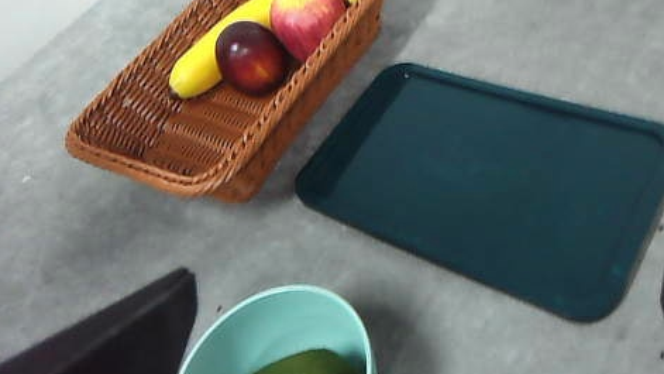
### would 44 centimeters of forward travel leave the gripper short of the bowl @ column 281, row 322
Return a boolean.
False

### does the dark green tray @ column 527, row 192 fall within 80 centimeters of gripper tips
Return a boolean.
True

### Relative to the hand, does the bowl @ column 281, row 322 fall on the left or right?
Left

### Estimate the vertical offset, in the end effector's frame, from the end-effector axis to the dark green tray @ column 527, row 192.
Down by 13.1 centimeters

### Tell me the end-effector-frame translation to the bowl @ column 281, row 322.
Left by 9.4 centimeters, down by 18.6 centimeters, forward by 23.0 centimeters

